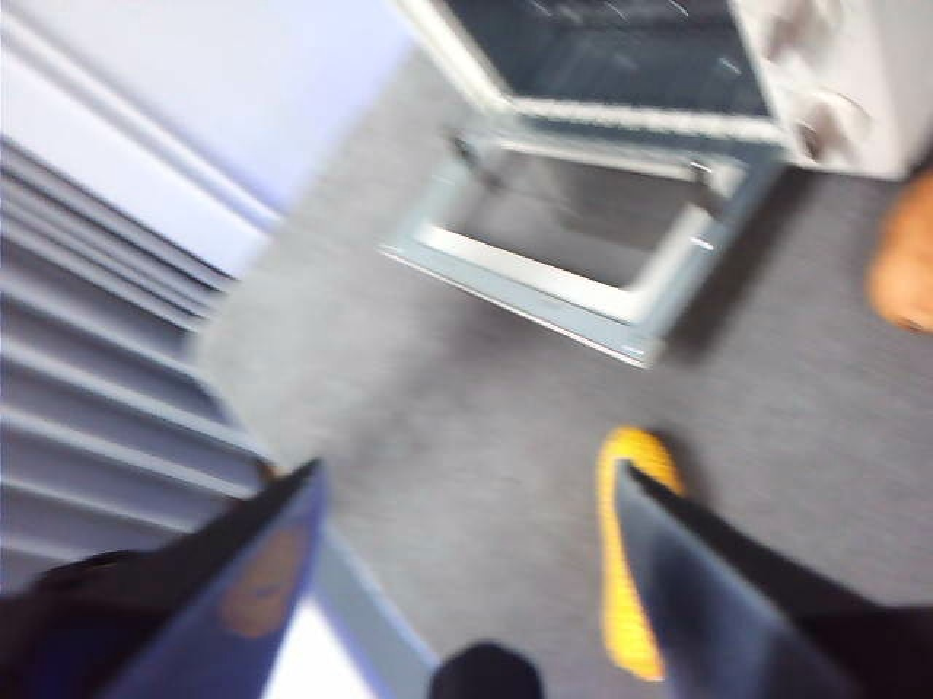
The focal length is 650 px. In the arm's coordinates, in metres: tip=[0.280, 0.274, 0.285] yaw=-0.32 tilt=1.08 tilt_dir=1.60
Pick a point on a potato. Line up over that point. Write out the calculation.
Potato: at (907, 268)
Spot straight below the gripper: (770, 671)
Offset right in the image ≈ 0.113 m
Offset up in the image ≈ 0.157 m
Image right, in the arm's axes = (cos(yaw), sin(yaw)) = (cos(-0.32), sin(-0.32)) = (0.949, -0.315)
Image up, in the arm's axes = (-sin(yaw), cos(yaw)) = (0.315, 0.949)
Move = offset right * image right + offset up * image up = 0.113 * (0.949, -0.315) + 0.157 * (0.315, 0.949) = (0.157, 0.113) m
Goal = tip + move = (0.280, 0.274) + (0.157, 0.113) = (0.437, 0.387) m
Length of the move = sqrt(0.157^2 + 0.113^2) = 0.193 m
Already lined up (within 0.02 m)? 0.193 >= 0.02, so no
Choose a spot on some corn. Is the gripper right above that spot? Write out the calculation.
Corn: at (617, 589)
Spot straight below the gripper: (770, 671)
Offset right in the image ≈ -0.060 m
Offset up in the image ≈ 0.039 m
Image right, in the arm's axes = (cos(yaw), sin(yaw)) = (cos(-0.32), sin(-0.32)) = (0.949, -0.315)
Image up, in the arm's axes = (-sin(yaw), cos(yaw)) = (0.315, 0.949)
Move = offset right * image right + offset up * image up = -0.060 * (0.949, -0.315) + 0.039 * (0.315, 0.949) = (-0.045, 0.056) m
Goal = tip + move = (0.280, 0.274) + (-0.045, 0.056) = (0.235, 0.330) m
Length of the move = sqrt((-0.045)^2 + 0.056^2) = 0.072 m
Lined up (within 0.02 m)? 0.072 >= 0.02, so no
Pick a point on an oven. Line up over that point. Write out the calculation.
Oven: at (831, 74)
Spot straight below the gripper: (770, 671)
Offset right in the image ≈ 0.111 m
Offset up in the image ≈ 0.235 m
Image right, in the arm's axes = (cos(yaw), sin(yaw)) = (cos(-0.32), sin(-0.32)) = (0.949, -0.315)
Image up, in the arm's axes = (-sin(yaw), cos(yaw)) = (0.315, 0.949)
Move = offset right * image right + offset up * image up = 0.111 * (0.949, -0.315) + 0.235 * (0.315, 0.949) = (0.179, 0.188) m
Goal = tip + move = (0.280, 0.274) + (0.179, 0.188) = (0.459, 0.462) m
Length of the move = sqrt(0.179^2 + 0.188^2) = 0.260 m
Already lined up (within 0.02 m)? 0.260 >= 0.02, so no
